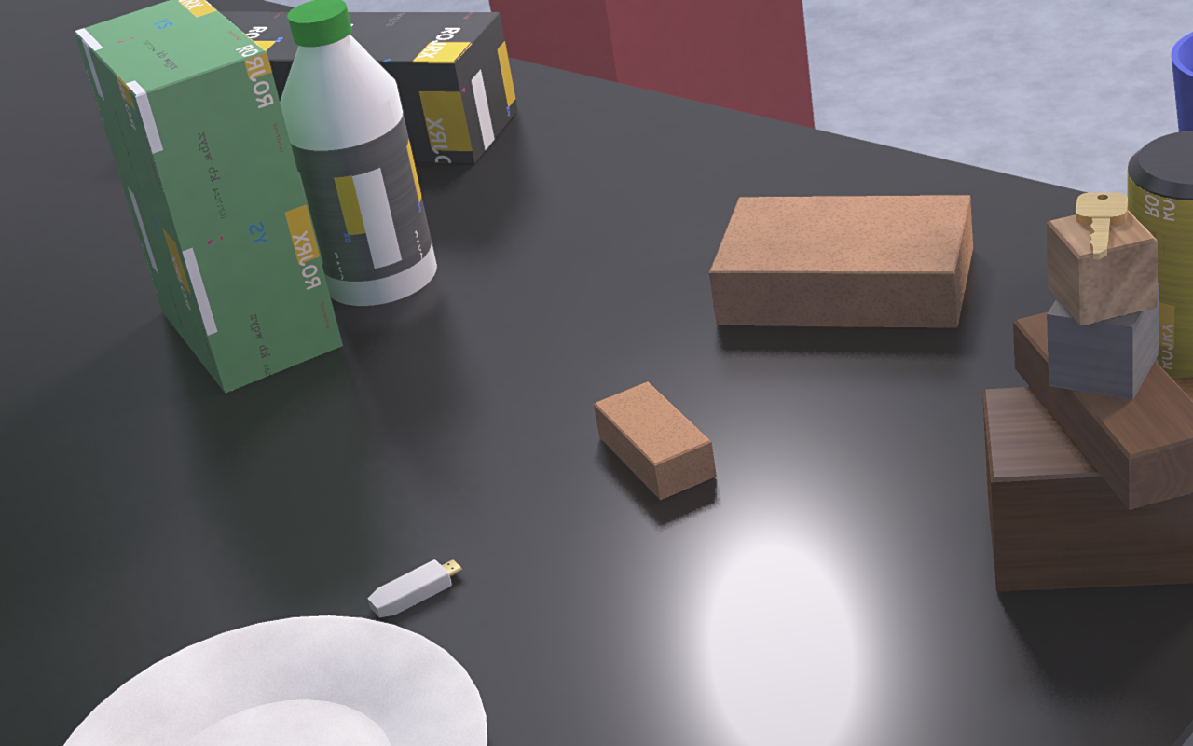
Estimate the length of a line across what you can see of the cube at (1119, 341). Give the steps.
Real size ≈ 4.3 cm
Edges: (1048, 341), (1158, 341)
Size in the image = 1158 - 1048 = 110 px
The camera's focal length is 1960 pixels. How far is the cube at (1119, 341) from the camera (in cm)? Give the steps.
Distance = focal length * real size / size in the image = 1960 * 4.3 / 110 = 76.6 cm
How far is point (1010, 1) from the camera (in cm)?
340.0
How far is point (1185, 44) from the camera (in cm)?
91.5
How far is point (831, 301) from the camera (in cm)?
94.6
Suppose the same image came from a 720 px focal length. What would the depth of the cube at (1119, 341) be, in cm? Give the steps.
Distance = focal length * real size / size in the image = 720 * 4.3 / 110 = 28.1 cm
